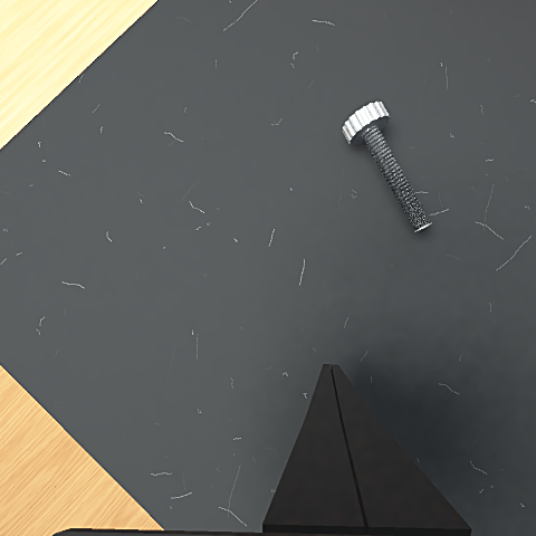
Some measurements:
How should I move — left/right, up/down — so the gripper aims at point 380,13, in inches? 1.0 right; 5.6 up
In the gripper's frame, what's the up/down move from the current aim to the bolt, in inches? 3.0 up
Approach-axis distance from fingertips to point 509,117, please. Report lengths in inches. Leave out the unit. 2.4
